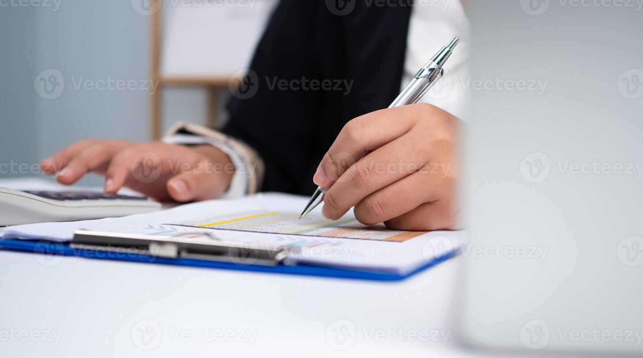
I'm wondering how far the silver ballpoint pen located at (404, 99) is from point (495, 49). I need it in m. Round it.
About 0.18 meters.
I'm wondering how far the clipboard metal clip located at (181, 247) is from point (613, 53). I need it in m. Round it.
About 0.20 meters.
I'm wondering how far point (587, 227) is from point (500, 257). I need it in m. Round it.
About 0.03 meters.
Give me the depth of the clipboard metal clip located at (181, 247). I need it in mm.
About 306 millimeters.
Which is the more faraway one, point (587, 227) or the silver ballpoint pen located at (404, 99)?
The silver ballpoint pen located at (404, 99).
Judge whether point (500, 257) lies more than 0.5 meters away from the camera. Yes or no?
No.
